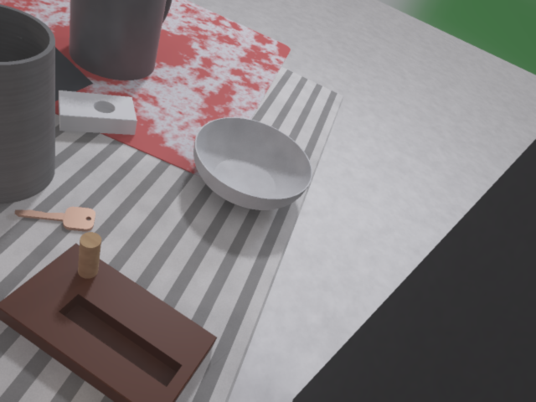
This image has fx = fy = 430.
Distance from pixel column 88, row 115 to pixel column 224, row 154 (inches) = 5 inches
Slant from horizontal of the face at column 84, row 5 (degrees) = 90 degrees
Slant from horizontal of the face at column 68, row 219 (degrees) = 3 degrees
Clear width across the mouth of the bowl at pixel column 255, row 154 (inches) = 4 inches
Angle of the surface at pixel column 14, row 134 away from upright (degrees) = 0 degrees
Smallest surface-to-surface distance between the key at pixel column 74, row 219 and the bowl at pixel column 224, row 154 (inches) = 3 inches
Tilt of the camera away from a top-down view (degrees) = 49 degrees
